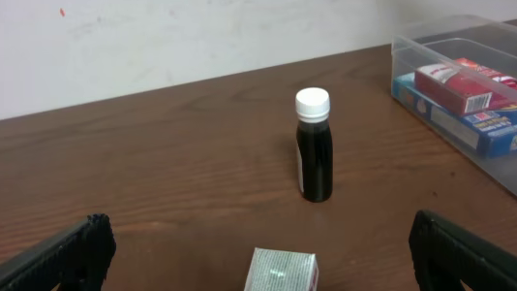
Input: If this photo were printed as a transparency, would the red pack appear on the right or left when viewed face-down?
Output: left
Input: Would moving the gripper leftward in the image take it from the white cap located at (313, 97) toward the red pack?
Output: no
